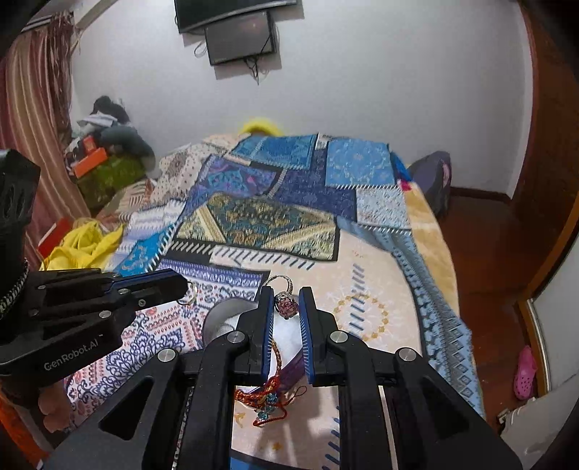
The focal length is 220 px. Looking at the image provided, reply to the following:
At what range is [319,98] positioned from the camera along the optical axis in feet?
3.615

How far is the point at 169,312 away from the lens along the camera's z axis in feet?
0.765

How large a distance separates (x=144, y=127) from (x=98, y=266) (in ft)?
4.622

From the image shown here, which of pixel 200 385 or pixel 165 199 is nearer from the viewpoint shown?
pixel 200 385

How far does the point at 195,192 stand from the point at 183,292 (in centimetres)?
37.4

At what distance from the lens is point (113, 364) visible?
0.546ft

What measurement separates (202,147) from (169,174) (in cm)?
13.2

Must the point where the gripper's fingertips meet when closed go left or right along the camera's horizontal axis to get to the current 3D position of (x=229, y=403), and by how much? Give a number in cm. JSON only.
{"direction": "left", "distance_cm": 1.6}

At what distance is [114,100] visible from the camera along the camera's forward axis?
1152 mm

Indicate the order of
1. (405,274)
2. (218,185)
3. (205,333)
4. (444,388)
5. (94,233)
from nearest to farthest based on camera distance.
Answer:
(444,388) < (205,333) < (405,274) < (218,185) < (94,233)

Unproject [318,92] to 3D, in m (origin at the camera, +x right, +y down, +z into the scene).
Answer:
(0.214, -0.849, 1.075)

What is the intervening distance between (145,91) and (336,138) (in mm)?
1463

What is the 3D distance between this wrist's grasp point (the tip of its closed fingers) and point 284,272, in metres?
0.124

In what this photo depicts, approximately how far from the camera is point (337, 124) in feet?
3.908

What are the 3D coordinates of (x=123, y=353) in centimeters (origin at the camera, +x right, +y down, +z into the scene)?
(-18.3, 13.2, 18.5)

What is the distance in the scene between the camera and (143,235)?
494 millimetres

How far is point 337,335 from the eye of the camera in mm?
78

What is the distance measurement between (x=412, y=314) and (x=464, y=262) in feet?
3.615

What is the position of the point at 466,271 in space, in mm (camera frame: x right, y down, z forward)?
(947, 166, 851)

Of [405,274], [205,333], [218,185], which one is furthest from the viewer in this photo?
[218,185]

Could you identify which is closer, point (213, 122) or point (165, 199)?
point (165, 199)

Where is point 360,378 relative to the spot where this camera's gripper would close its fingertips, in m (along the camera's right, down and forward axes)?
(0.023, 0.007, -0.073)

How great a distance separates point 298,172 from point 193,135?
1129mm

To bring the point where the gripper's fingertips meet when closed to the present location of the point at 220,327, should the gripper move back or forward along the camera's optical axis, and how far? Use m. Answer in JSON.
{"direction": "forward", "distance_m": 0.059}

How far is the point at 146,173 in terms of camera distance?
1591 mm

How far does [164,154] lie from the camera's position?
58.17 inches

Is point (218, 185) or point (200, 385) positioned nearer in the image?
point (200, 385)
